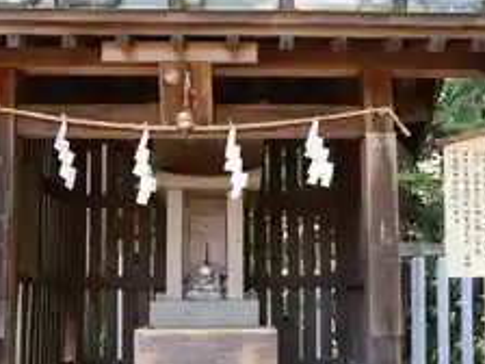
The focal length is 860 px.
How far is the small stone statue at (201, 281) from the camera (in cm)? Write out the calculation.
Endpoints: (184, 287), (223, 287)
Physical size ≈ 22.2 cm
Apparent size = 223 − 184 = 39 px
Depth = focal length × physical size / apparent size = 860 × 22.2 / 39 = 489.5 cm
